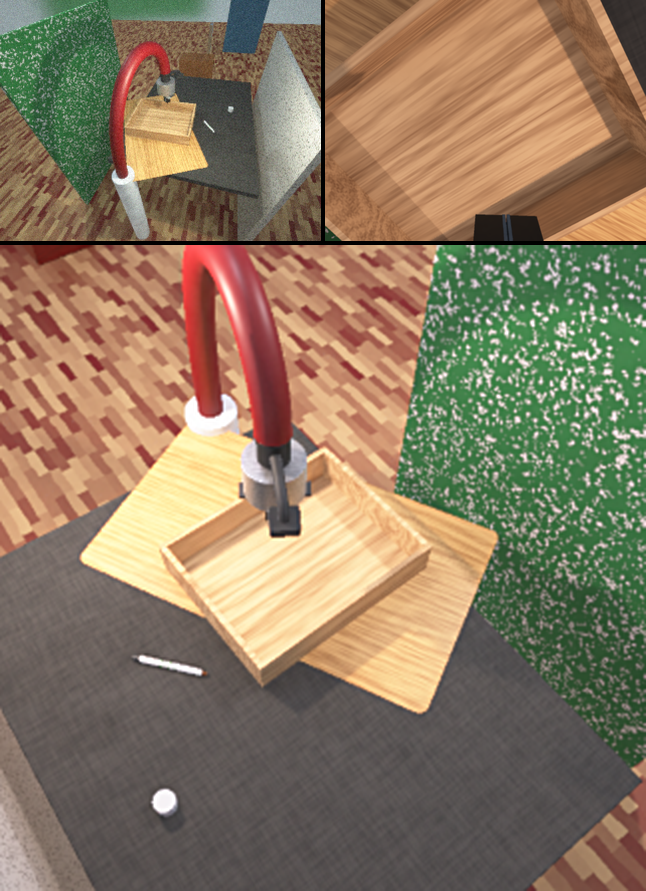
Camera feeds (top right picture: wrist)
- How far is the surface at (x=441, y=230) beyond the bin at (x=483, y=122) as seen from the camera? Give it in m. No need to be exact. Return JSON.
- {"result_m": 0.04}
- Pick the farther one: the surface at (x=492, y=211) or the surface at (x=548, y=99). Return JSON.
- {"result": "surface at (x=492, y=211)"}
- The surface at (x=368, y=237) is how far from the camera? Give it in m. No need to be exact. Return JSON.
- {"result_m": 0.24}
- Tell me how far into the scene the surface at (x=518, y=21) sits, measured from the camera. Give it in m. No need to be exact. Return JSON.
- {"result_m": 0.22}
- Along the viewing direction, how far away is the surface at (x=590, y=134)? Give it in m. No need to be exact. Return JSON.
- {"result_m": 0.25}
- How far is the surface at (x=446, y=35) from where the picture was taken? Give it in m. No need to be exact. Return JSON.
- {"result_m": 0.22}
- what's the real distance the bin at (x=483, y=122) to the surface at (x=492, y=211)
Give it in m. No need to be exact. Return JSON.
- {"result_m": 0.12}
